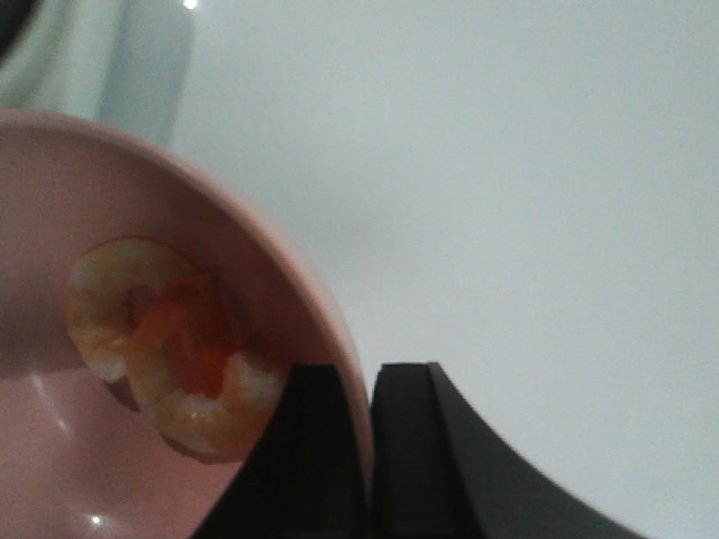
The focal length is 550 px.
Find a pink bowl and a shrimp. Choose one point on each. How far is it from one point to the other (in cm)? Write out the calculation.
Pink bowl: pixel (88, 471), depth ≈ 15.8 cm
Shrimp: pixel (208, 392), depth ≈ 15.2 cm
Difference in the image plane ≈ 4.2 cm
Depth difference = 15.8 - 15.2 = 0.6 cm
Distance = √(difference in the image plane² + depth difference²) = √(4.2² + 0.6²) = 4.2 cm
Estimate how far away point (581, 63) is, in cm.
28.9
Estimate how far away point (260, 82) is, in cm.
26.6
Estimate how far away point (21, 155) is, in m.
0.125
